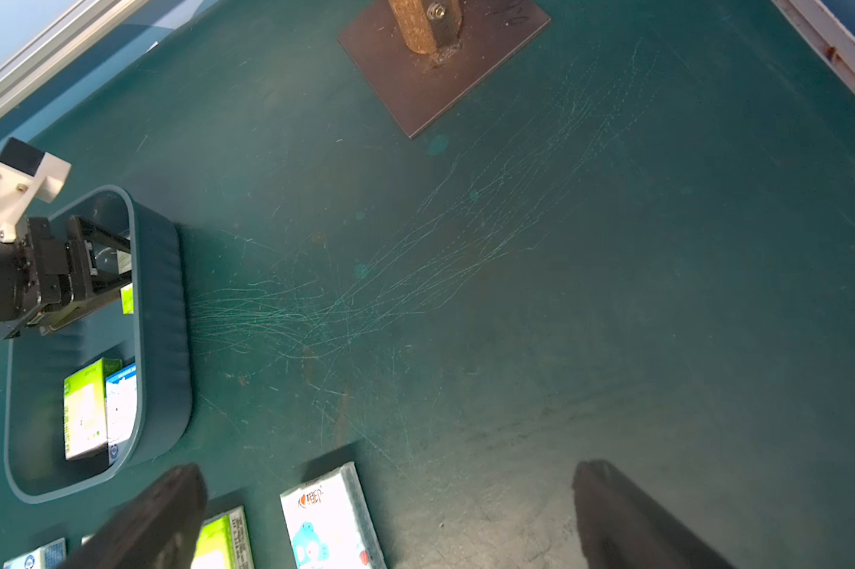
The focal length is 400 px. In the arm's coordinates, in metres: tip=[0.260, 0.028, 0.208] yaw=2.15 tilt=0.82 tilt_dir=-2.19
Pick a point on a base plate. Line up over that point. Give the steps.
Base plate: pixel (417, 83)
Spot straight below the gripper: (488, 432)
Gap right in the picture ≈ -0.044 m
Gap up in the picture ≈ 0.275 m
Picture right, in the arm's axes = (cos(yaw), sin(yaw)) = (cos(2.15), sin(2.15)) = (-0.547, 0.837)
Picture up, in the arm's axes = (-sin(yaw), cos(yaw)) = (-0.837, -0.547)
Move = gap right × picture right + gap up × picture up = -0.044 × (-0.547, 0.837) + 0.275 × (-0.837, -0.547) = (-0.206, -0.187) m
New position = tip + move = (0.260, 0.028) + (-0.206, -0.187) = (0.054, -0.159) m
Length of the move = √((-0.206)² + (-0.187)²) = 0.278 m
Lined up before the move (within 0.02 m)? 0.278 ≥ 0.02, so no
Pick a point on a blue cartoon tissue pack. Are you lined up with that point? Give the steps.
Blue cartoon tissue pack: pixel (338, 556)
Spot straight below the gripper: (488, 432)
Gap right in the picture ≈ -0.099 m
Gap up in the picture ≈ -0.076 m
Picture right, in the arm's axes = (cos(yaw), sin(yaw)) = (cos(2.15), sin(2.15)) = (-0.547, 0.837)
Picture up, in the arm's axes = (-sin(yaw), cos(yaw)) = (-0.837, -0.547)
Move = gap right × picture right + gap up × picture up = -0.099 × (-0.547, 0.837) + (-0.076) × (-0.837, -0.547) = (0.118, -0.041) m
New position = tip + move = (0.260, 0.028) + (0.118, -0.041) = (0.378, -0.013) m
Length of the move = √(0.118² + (-0.041)²) = 0.125 m
Lined up (within 0.02 m)? 0.125 ≥ 0.02, so no
